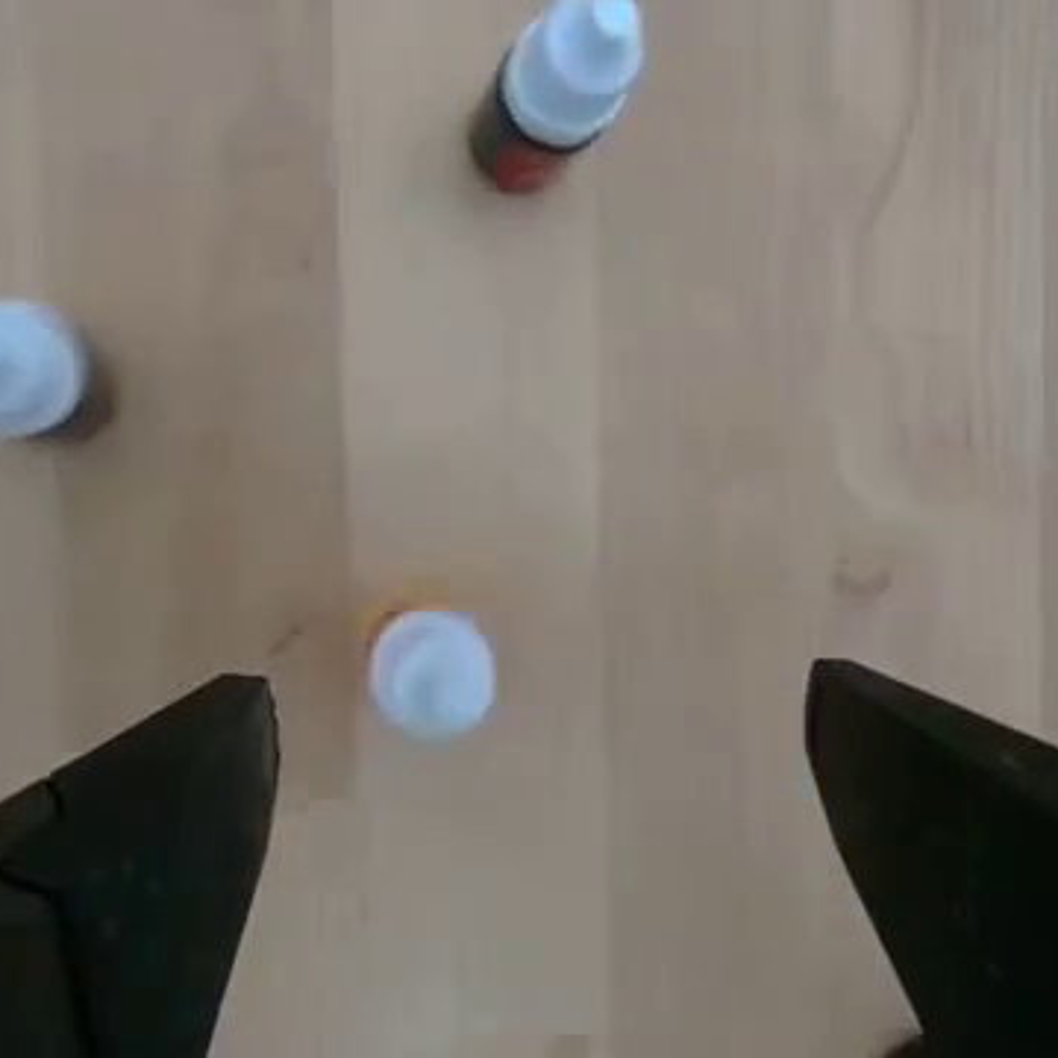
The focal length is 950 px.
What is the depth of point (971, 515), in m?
0.196
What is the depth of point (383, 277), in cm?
17.1
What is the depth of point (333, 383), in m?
0.170
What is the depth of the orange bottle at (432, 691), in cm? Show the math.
True size ≈ 1.8 cm
Edge pixels: (432, 609), (432, 739)
Size in the image = 739 − 609 = 130 px
Distance from the camera = focal length × true size ÷ size in the image = 950 × 1.8 ÷ 130 = 13.2 cm
